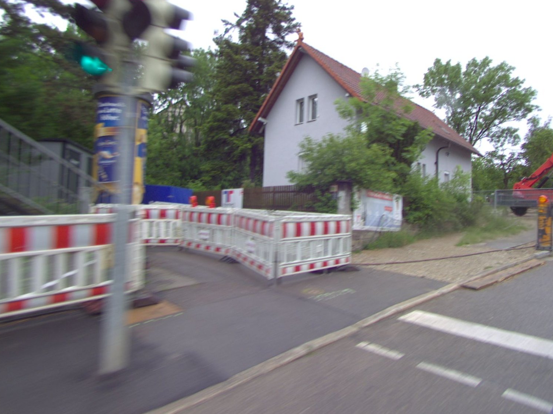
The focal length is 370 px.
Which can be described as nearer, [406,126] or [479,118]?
[406,126]

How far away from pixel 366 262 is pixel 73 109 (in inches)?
357

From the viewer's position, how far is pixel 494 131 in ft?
148

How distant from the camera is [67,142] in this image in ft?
50.3

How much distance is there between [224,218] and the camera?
8.11m

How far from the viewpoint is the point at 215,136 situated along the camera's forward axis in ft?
71.6

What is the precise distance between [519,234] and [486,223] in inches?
52.0

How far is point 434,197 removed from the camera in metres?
13.6

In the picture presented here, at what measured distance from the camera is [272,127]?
18.8 metres

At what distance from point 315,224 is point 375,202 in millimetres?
4805

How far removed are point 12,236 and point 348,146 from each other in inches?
315

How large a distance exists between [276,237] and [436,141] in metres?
17.0

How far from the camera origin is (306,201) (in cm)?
1075

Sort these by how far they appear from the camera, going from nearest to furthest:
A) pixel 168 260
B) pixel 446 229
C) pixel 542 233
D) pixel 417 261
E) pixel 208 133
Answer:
pixel 168 260, pixel 417 261, pixel 542 233, pixel 446 229, pixel 208 133

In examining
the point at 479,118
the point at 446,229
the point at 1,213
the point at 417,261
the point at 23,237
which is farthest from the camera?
the point at 479,118

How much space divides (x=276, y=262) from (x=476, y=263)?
4.57 m

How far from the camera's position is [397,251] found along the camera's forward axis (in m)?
9.90

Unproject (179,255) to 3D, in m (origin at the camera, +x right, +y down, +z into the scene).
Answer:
(-2.37, 1.13, 9.10)

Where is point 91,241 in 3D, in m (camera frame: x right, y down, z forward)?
(-2.11, 0.38, 4.29)

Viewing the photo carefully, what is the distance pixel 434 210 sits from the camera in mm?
13517

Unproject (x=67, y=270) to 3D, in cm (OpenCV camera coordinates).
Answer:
(-291, 85, 526)

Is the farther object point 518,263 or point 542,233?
point 542,233

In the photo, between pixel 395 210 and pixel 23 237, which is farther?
pixel 395 210
